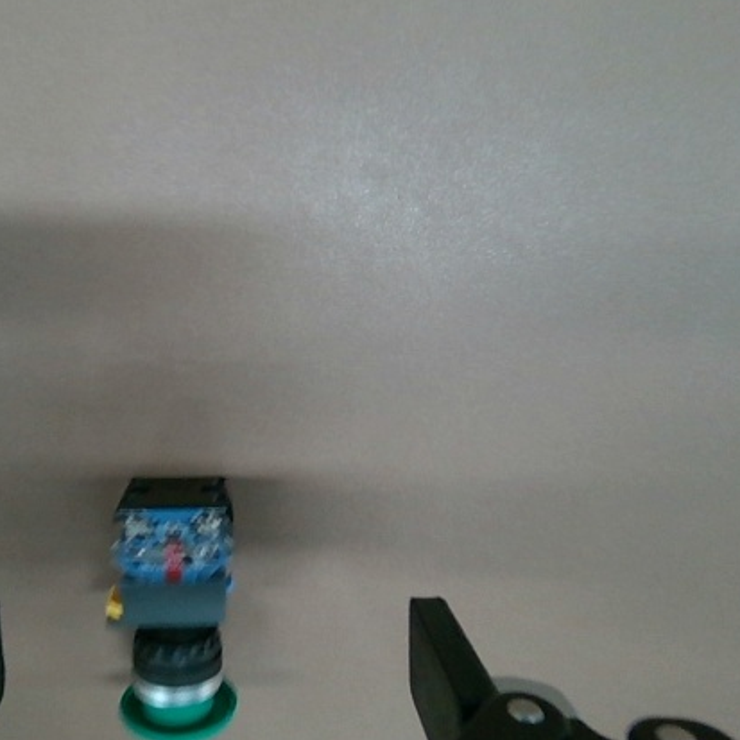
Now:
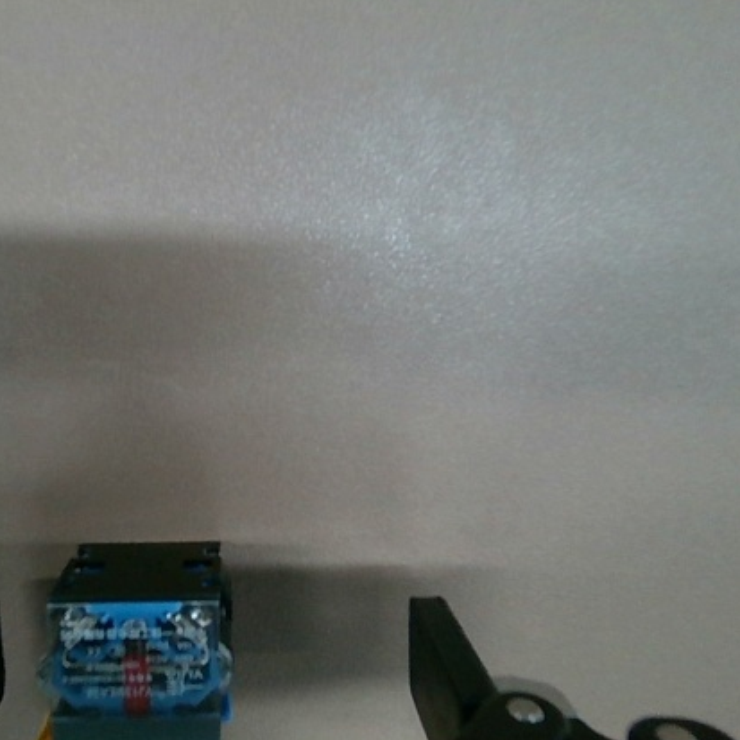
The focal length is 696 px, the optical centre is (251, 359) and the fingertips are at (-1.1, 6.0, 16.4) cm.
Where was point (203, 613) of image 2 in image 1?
[216, 516]
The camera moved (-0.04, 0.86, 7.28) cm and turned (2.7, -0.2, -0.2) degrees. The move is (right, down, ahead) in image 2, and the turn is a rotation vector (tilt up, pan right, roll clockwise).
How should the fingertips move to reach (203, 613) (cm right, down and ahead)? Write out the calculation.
Match in image 1: (216, 516)
Lens distortion: small
Without the rotation = (216, 516) rotated by (-2.7, 0.2, 0.2) degrees = (217, 551)
Shift in y = 551 − 613 = -62 px
Pixels from centre = 551 − 359 = 192 px
Depth = (focal length × move down − pixels from centre × move ahead) / shift = (696 × 0.86 − 192 × 7.28) / (-62) = (598.56 − 1397.76) / (-62) = -799.2 / (-62) = 12.9 cm
Right of the camera = (x − centre x) × depth / focal length = (203 − 251) × 12.9 / 696 = -0.9 cm
Down from the camera = (y − centre y) × depth / focal length = (613 − 359) × 12.9 / 696 = 4.7 cm
Offset = (right, down, depth) − fingertips = (-0.9, 4.7, 12.9) − (-1.1, 6.0, 16.4) = (0.2, -1.3, -3.5) cm
Between the fingers? maybe
